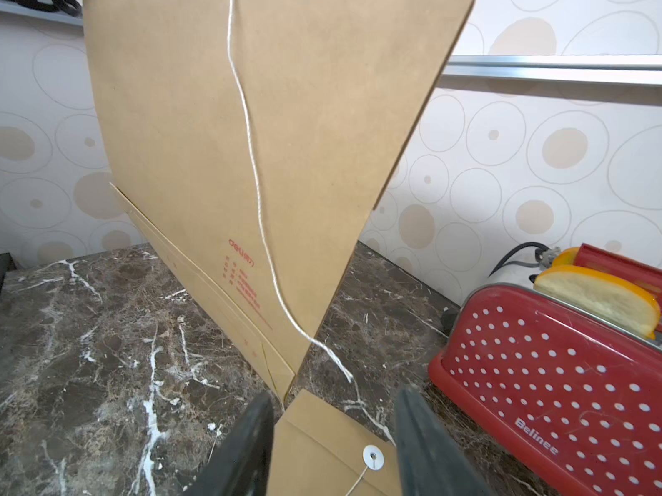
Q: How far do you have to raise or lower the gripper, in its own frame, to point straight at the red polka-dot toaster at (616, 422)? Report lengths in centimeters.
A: 17.2 cm down
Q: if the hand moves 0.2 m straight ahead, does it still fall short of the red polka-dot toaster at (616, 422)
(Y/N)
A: N
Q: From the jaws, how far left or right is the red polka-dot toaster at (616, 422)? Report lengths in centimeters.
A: 26.6 cm right
